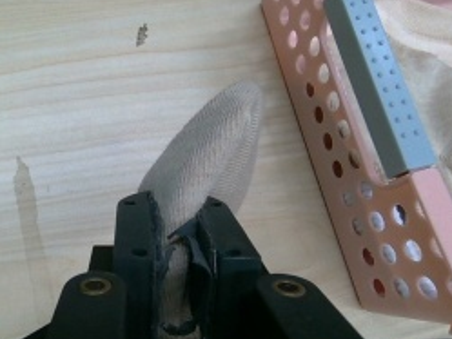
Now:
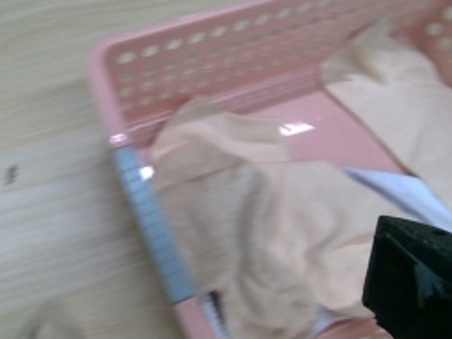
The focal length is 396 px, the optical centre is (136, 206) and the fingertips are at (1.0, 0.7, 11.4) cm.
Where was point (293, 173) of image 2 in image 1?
out of view
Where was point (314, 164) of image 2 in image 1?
out of view
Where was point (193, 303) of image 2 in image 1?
[435, 172]
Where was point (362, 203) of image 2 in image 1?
out of view
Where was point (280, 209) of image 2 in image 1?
out of view
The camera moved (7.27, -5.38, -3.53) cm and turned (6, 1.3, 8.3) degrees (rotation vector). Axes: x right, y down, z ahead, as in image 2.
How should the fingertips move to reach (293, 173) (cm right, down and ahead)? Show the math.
In image 1: out of view, so can't triangulate
Estimated depth: about 26.6 cm
Right of the camera = (x - centre x) * depth / focal length = (293 - 136) * 26.6 / 396 = 10.5 cm
Down from the camera = (y - centre y) * depth / focal length = (173 - 206) * 26.6 / 396 = -2.2 cm
From the fingertips = (right, down, depth) - fingertips = (10.5, -2.2, 26.6) - (1.0, 0.7, 11.4) = (9.5, -2.9, 15.2) cm
Between the fingers? no
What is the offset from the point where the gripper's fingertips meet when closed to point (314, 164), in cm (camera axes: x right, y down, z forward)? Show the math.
In image 1: out of view, so can't triangulate
Estimated depth: about 26.8 cm
Right of the camera: about 12.2 cm
Down from the camera: about -2.9 cm
From the fingertips = (right, down, depth) - fingertips = (12.2, -2.9, 26.8) - (1.0, 0.7, 11.4) = (11.2, -3.6, 15.4) cm
Between the fingers? no
